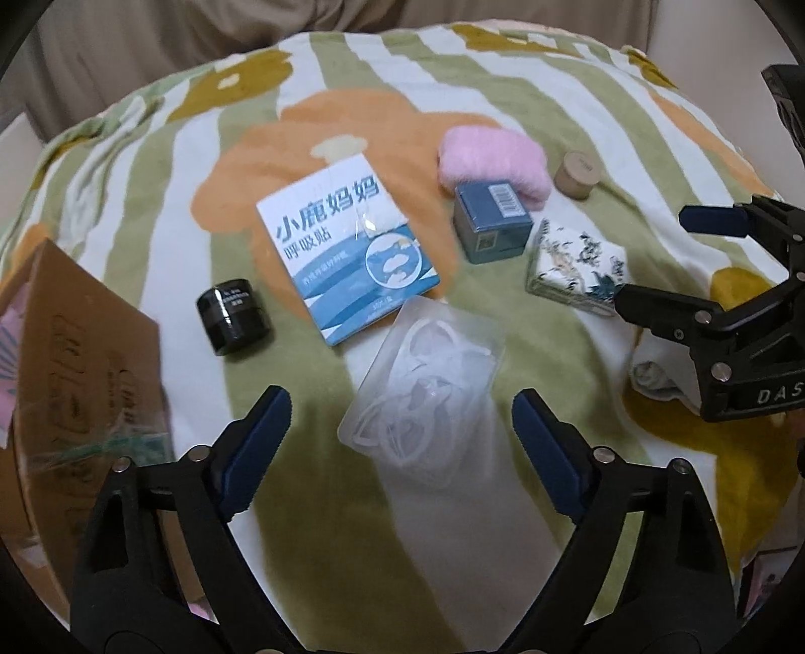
Suppose the image is mirrored so that its left and right trade places. Is the tissue pack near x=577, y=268 then on the right or left side?
=> left
If the tissue pack were shoved to the left across the picture, would it head toward the edge or the middle?
=> the middle
